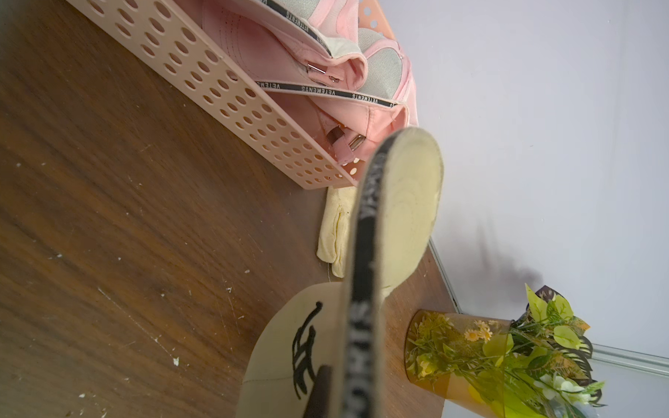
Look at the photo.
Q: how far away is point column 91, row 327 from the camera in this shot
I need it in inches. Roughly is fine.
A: 6 inches.
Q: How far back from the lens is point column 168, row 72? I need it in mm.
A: 198 millimeters.
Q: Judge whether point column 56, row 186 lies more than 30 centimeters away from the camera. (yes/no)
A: No.
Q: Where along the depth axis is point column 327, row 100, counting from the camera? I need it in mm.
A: 238 millimeters.
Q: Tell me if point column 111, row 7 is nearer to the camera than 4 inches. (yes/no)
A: No.
